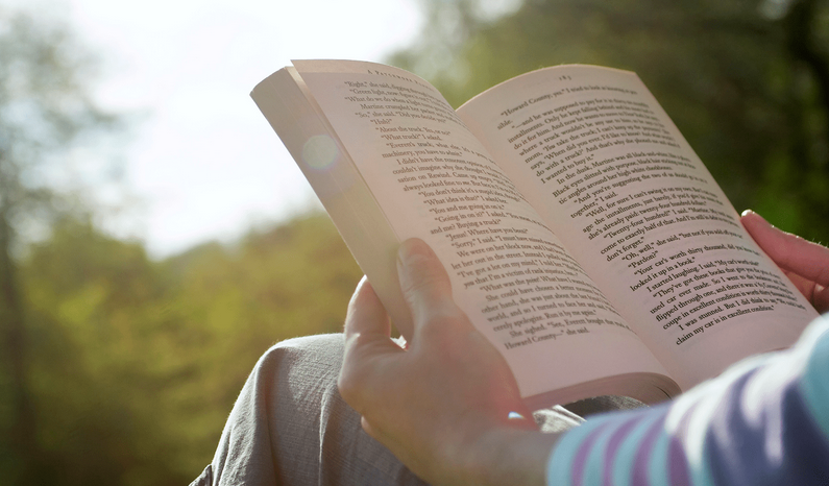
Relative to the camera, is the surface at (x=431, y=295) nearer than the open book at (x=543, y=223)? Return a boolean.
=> true
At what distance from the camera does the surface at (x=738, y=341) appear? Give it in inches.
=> The camera is 10.4 in from the surface at (x=738, y=341).
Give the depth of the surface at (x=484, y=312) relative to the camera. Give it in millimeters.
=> Depth: 221 mm.
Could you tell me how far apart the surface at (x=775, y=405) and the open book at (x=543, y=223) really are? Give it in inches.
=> About 6.6 in apart.
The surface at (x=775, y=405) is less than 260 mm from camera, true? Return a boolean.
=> true
